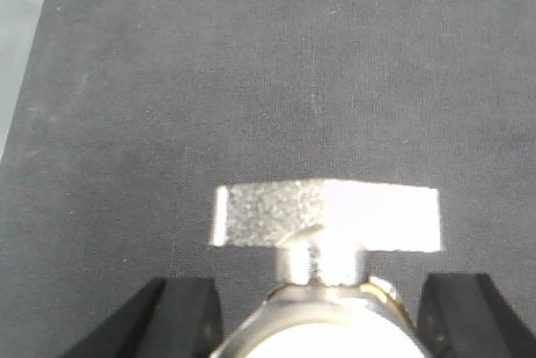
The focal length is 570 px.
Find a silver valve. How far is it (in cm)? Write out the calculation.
Pixel: (322, 224)
Edges: (325, 179), (325, 284)
Size in the image = 284 − 179 = 105 px
Real size ≈ 2.0 cm
Distance from the camera = focal length × real size / size in the image = 570 × 2.0 / 105 = 10.9 cm
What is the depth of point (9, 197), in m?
0.43
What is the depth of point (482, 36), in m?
0.46
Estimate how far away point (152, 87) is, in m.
0.46
